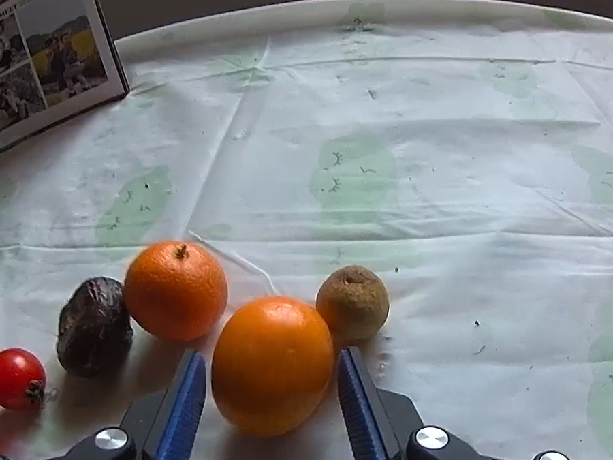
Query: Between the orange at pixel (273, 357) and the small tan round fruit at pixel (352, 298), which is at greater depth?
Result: The small tan round fruit is deeper.
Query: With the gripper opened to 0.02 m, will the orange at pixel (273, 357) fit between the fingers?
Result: No
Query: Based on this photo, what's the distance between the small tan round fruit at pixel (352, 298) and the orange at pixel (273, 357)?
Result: Best guess: 0.041 m.
